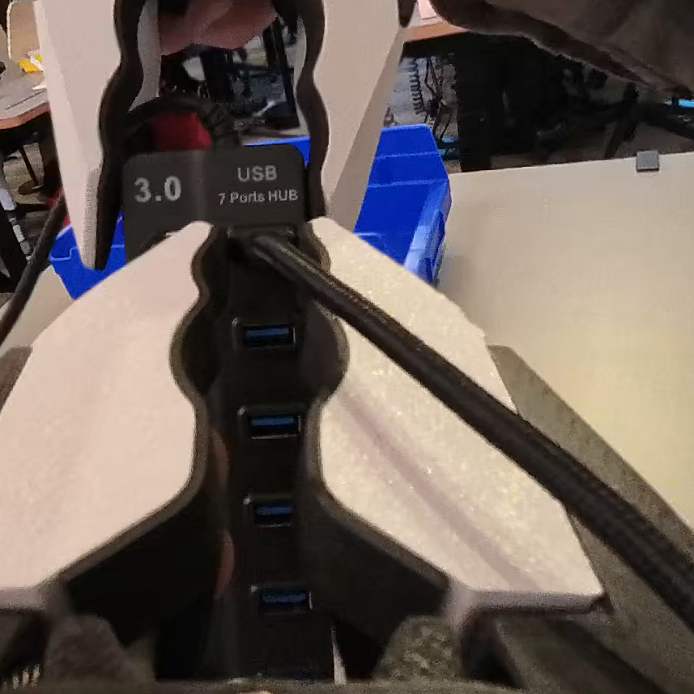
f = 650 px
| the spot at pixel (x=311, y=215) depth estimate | 15.7 cm |
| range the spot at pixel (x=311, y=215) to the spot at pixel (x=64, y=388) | 8.9 cm |
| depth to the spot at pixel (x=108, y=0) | 13.7 cm |
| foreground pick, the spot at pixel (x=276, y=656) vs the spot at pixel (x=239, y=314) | the spot at pixel (x=239, y=314) |
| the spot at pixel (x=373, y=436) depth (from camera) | 8.2 cm |
